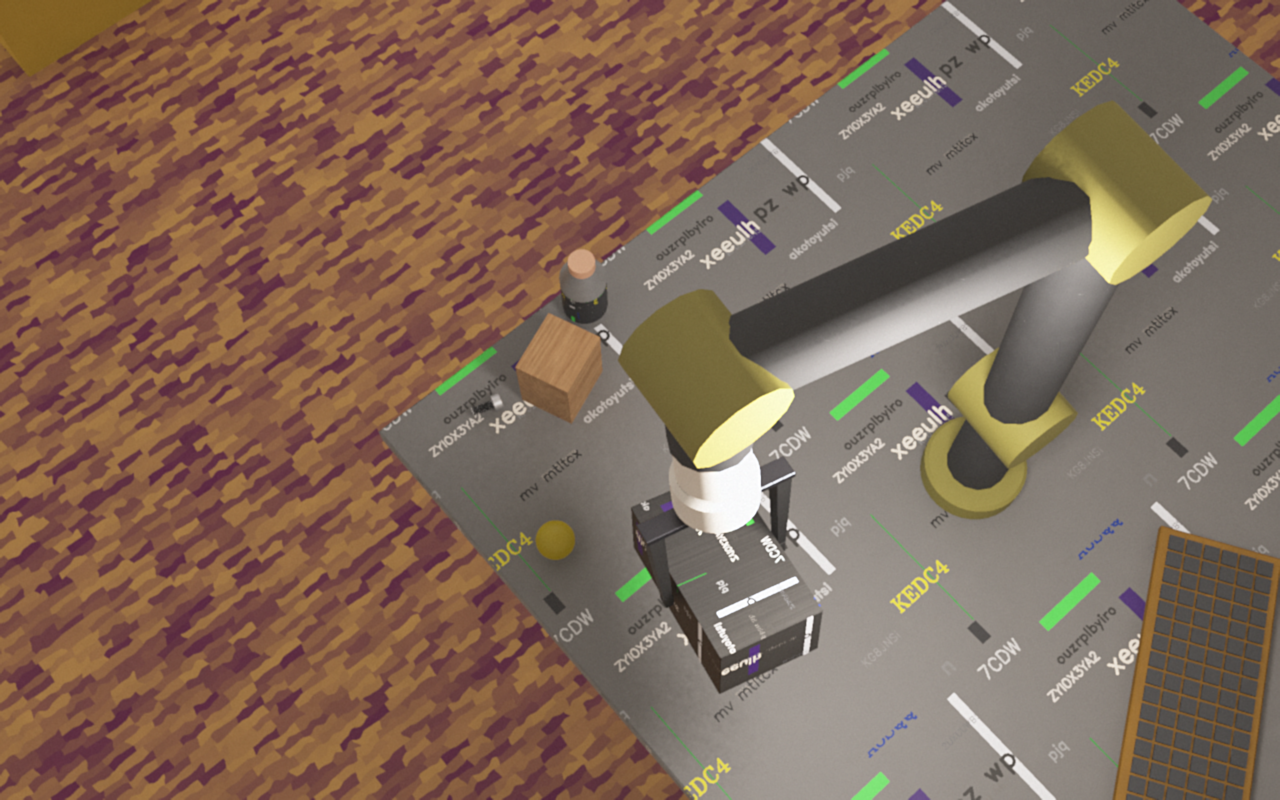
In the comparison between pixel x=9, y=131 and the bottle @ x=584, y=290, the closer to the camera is the bottle @ x=584, y=290.
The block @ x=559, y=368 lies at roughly 1.50 m from the camera.
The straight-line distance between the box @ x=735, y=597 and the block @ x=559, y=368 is 0.44 m.
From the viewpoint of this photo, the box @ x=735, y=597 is 1.14 m away.
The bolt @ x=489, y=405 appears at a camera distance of 1.57 m.
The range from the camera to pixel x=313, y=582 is 2.47 m.
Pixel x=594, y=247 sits 2.74 m from the camera.
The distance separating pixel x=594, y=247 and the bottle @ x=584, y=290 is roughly 1.21 m.
